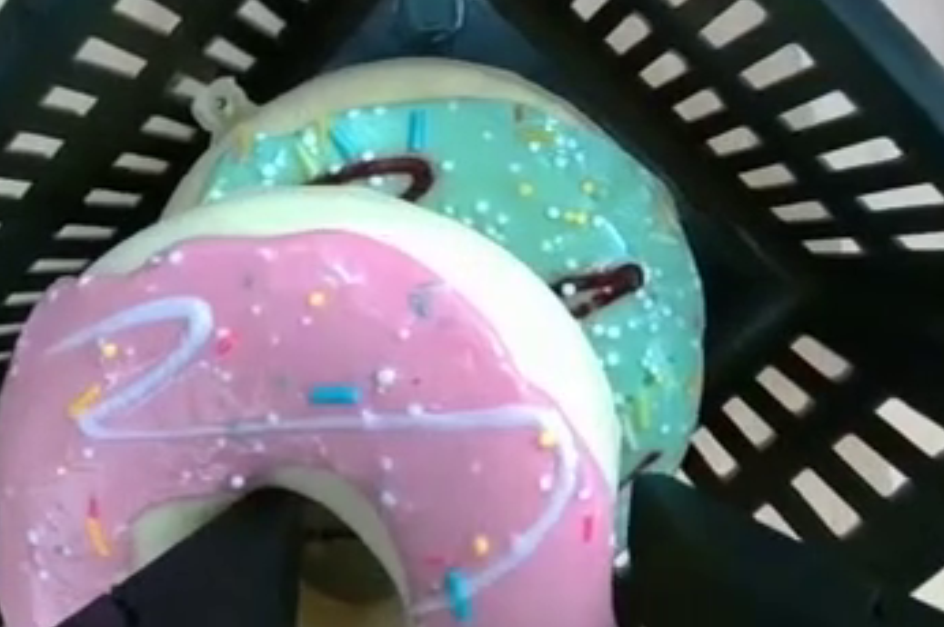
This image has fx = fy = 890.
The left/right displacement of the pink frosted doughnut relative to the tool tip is 1.9 centimetres to the left.
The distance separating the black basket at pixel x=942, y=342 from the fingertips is 5.8 centimetres.
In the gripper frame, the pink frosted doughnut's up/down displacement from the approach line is 3.0 centimetres up.
